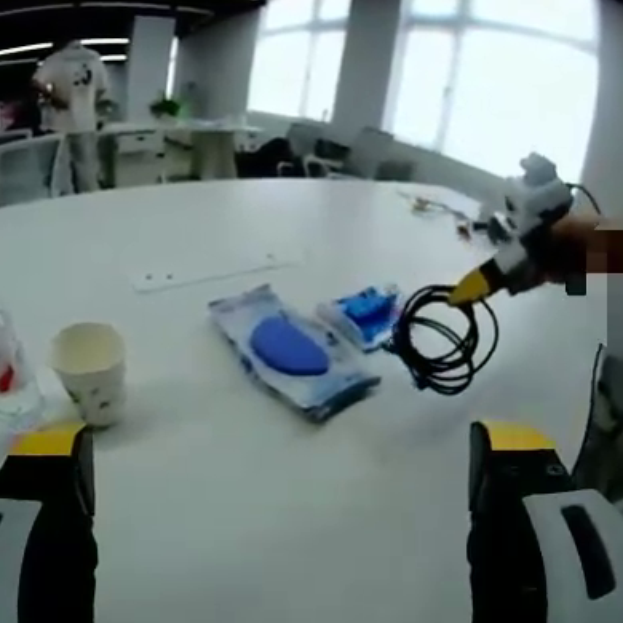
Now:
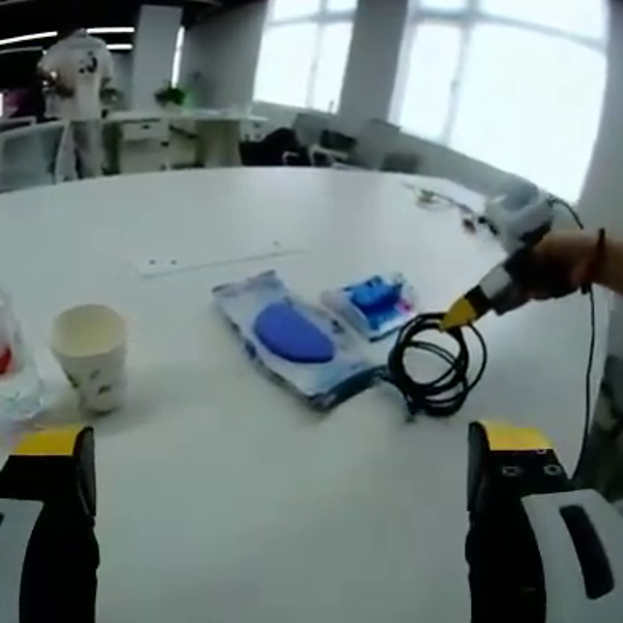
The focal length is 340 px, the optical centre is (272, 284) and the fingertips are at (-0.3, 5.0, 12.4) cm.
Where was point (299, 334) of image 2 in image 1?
[294, 347]
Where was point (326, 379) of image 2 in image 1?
[321, 391]
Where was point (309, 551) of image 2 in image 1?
[307, 559]
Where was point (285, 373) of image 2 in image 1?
[280, 385]
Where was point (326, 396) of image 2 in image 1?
[321, 409]
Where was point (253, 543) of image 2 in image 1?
[251, 551]
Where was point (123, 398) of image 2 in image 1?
[122, 413]
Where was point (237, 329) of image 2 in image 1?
[233, 344]
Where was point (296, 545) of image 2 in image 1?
[294, 553]
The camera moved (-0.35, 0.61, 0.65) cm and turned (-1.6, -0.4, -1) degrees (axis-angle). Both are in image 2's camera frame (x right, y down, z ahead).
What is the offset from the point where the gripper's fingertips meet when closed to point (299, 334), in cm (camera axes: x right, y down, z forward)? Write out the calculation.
Match in image 1: (294, 347)
Lens distortion: small
Without the rotation = (294, 347) rotated by (1.6, 0.4, 1) degrees = (295, 338)
Disparity in x = 295 − 299 = -4 px, too small to triangulate
Depth by eye ≈ 39.0 cm
Right of the camera = (x − centre x) × depth ÷ focal length = (299 − 272) × 39.0 ÷ 340 = 3.1 cm
Down from the camera = (y − centre y) × depth ÷ focal length = (334 − 284) × 39.0 ÷ 340 = 5.7 cm
From the fingertips = (right, down, depth) − fingertips = (3.1, 5.7, 39.0) − (-0.3, 5.0, 12.4) = (3.4, 0.7, 26.6) cm
Between the fingers? no
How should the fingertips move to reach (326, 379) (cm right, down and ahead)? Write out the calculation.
Match in image 1: (321, 391)
Lens distortion: small
Without the rotation = (321, 391) rotated by (1.6, 0.4, 1) degrees = (321, 382)
Disparity in x = 321 − 326 = -5 px, too small to triangulate
Depth by eye ≈ 33.3 cm
Right of the camera ≈ 5.5 cm
Down from the camera ≈ 9.6 cm
From the fingertips = (right, down, depth) − fingertips = (5.5, 9.6, 33.3) − (-0.3, 5.0, 12.4) = (5.8, 4.6, 20.9) cm
Between the fingers? no
